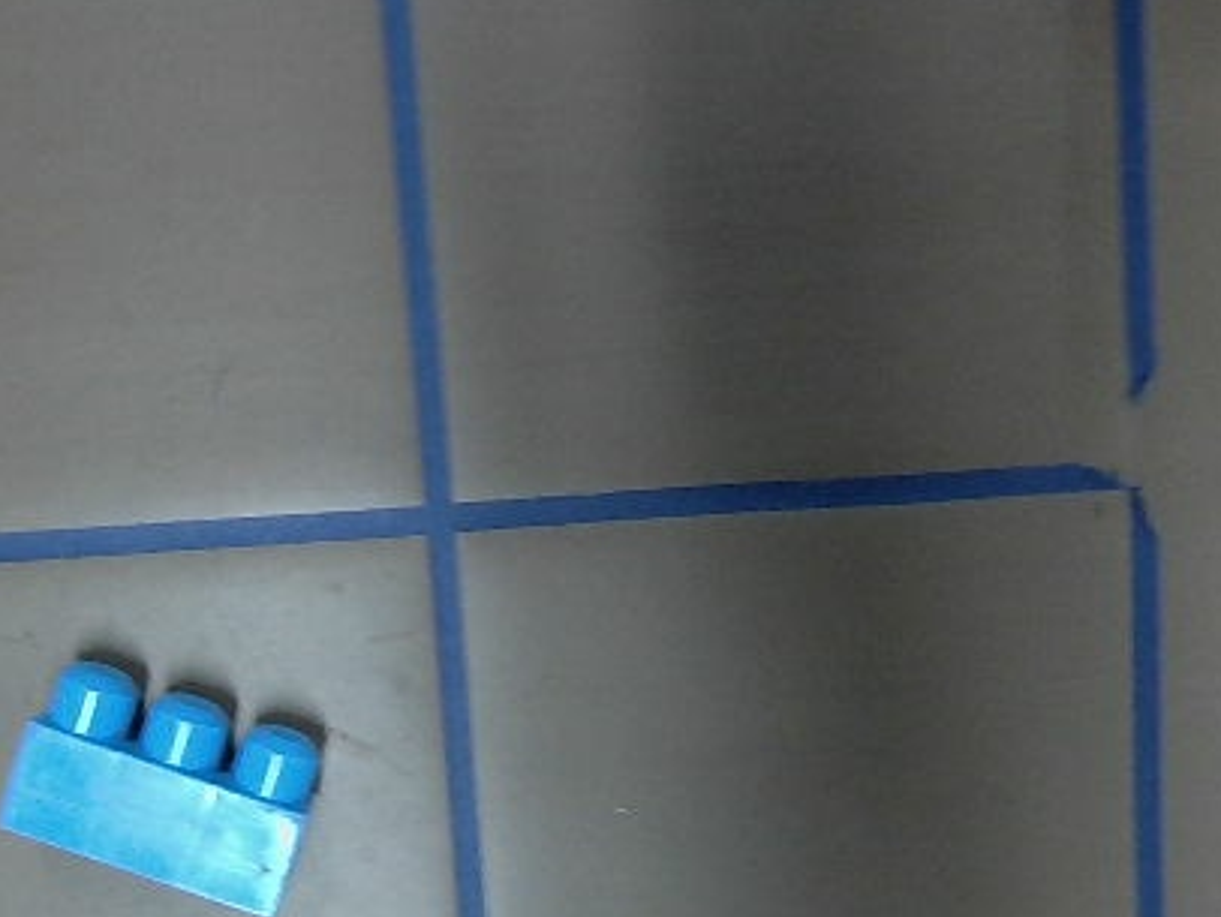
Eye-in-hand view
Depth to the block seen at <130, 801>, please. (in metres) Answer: 0.457 m.
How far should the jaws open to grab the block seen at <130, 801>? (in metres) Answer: 0.061 m.
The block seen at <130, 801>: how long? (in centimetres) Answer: 9.6 cm.
